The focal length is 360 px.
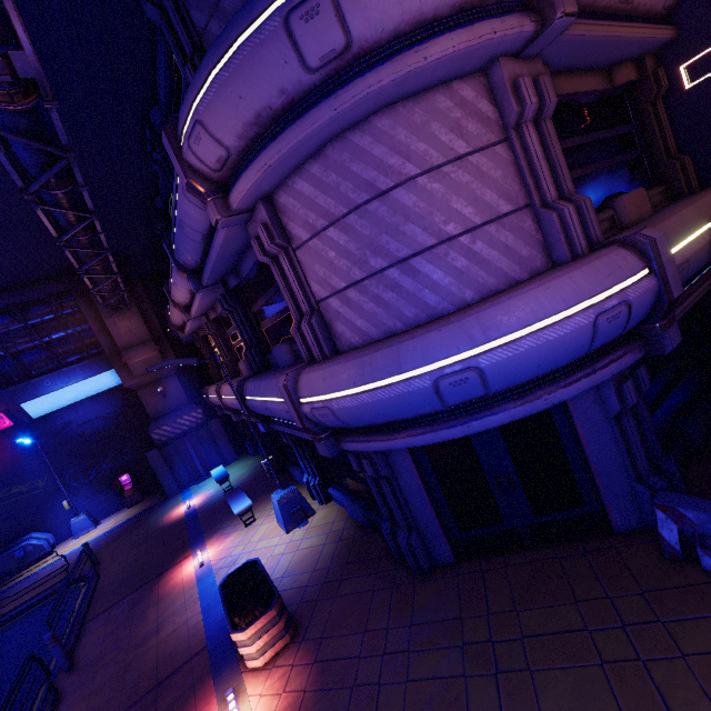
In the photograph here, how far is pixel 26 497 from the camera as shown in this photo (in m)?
19.4

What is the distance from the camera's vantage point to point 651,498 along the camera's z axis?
5.72 meters

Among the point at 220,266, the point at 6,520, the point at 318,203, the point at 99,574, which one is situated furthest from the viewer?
the point at 6,520

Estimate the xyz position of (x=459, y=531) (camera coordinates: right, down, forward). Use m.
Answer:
(2.03, 3.44, 6.94)

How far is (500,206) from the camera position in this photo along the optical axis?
5.23 metres

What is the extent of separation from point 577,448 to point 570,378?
187 centimetres

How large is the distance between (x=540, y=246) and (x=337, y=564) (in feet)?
26.1

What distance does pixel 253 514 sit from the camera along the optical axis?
12.4m

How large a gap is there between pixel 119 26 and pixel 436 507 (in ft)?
38.8

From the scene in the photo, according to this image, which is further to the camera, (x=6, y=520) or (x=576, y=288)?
(x=6, y=520)

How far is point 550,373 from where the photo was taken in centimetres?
494

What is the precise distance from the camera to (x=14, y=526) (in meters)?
19.1

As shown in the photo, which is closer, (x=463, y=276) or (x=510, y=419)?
(x=510, y=419)

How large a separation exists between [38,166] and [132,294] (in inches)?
532

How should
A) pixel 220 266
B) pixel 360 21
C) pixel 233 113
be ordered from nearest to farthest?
1. pixel 360 21
2. pixel 233 113
3. pixel 220 266

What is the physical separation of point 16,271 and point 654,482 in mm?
22588

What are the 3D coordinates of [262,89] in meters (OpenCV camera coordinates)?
(-1.20, -3.43, 4.59)

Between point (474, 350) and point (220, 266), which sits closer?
point (474, 350)

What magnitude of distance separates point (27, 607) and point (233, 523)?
29.5 ft

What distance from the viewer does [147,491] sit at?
72.4 ft

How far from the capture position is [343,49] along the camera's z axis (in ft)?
14.1

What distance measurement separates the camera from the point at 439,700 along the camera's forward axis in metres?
4.86

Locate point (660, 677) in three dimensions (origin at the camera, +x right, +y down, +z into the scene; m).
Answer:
(3.56, 3.75, 4.14)
